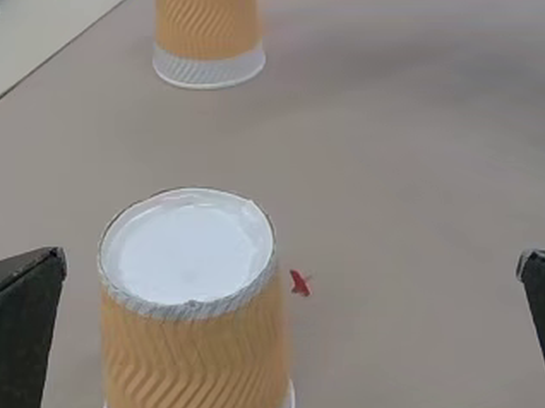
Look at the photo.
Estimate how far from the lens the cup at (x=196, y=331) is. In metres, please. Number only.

0.180

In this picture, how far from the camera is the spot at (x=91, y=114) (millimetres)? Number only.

383

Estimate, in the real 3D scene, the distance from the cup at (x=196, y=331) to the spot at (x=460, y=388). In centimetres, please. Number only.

11.8

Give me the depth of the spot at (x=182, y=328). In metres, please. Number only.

0.178

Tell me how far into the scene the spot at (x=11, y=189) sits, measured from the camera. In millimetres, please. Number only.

331

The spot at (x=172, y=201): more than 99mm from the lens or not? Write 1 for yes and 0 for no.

1

